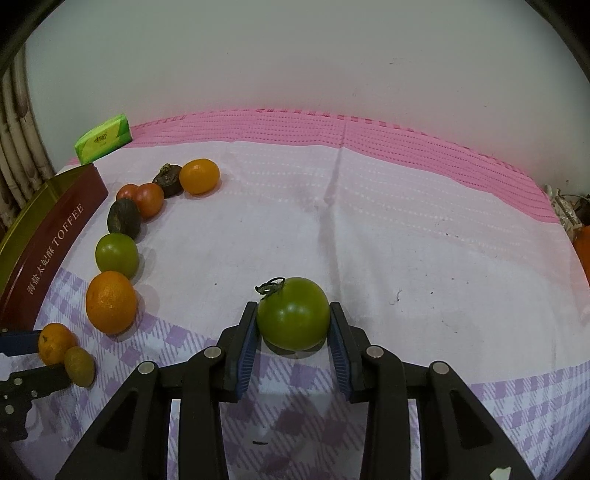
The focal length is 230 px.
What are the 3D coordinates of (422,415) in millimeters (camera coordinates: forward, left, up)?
(56, -47, -59)

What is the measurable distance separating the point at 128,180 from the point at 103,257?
17.6cm

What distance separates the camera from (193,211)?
18.5 cm

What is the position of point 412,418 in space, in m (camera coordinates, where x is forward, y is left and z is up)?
(0.087, -0.065, -0.092)

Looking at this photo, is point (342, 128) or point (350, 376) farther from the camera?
point (342, 128)

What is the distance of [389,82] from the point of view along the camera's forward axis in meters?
0.282

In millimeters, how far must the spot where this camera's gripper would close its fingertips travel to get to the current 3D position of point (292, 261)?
36

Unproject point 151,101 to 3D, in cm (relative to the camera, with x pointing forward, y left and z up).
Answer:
(37.2, 33.7, 35.4)

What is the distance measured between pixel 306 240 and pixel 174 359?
0.384ft

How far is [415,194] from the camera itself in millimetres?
204

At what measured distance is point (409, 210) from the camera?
0.609 feet

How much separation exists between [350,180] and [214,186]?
0.132 meters

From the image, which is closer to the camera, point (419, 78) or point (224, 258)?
point (224, 258)

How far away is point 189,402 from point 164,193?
0.654 feet

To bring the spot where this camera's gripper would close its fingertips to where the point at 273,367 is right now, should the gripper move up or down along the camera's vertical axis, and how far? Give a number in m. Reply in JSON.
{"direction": "down", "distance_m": 0.023}

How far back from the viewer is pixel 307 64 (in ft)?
0.958

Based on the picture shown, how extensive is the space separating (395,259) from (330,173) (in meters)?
0.114

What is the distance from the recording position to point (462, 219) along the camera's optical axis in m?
0.181

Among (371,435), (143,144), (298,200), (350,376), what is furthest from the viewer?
(143,144)

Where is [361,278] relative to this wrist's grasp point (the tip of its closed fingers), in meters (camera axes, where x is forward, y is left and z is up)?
(0.011, -0.043, 0.019)

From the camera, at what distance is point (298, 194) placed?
0.644ft

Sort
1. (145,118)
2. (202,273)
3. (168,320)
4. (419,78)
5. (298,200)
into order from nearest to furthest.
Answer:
(168,320)
(202,273)
(298,200)
(419,78)
(145,118)

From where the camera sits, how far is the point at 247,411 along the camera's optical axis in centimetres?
9.1

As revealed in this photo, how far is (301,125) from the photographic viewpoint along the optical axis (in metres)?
0.315

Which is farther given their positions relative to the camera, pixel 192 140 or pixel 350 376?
pixel 192 140

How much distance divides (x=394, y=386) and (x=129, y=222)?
0.199 metres

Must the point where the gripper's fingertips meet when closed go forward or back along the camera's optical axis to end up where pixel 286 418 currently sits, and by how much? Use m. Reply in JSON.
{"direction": "back", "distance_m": 0.041}
